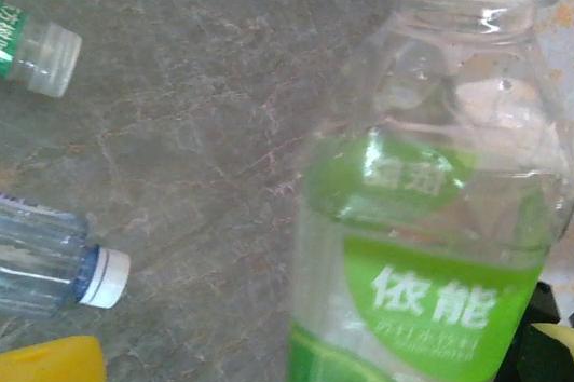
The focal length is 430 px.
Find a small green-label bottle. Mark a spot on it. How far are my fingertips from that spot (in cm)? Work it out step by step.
Where the fingertips would meet: pixel (309, 346), depth: about 9.4 cm
Small green-label bottle: pixel (18, 43), depth: about 21.9 cm
Forward = object depth - fingertip depth = 21.9 - 9.4 = 12.5 cm
Right of the fingertips: about -15.0 cm
Down from the fingertips: about -11.1 cm
Distance = sqrt(forward^2 + right^2 + down^2) = sqrt(12.5^2 + (-15.0)^2 + (-11.1)^2) = 22.5 cm
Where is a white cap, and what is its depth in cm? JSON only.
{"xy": [106, 277], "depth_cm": 22.3}
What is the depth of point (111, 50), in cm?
29.9
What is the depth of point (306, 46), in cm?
43.1
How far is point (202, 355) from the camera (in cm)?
29.7
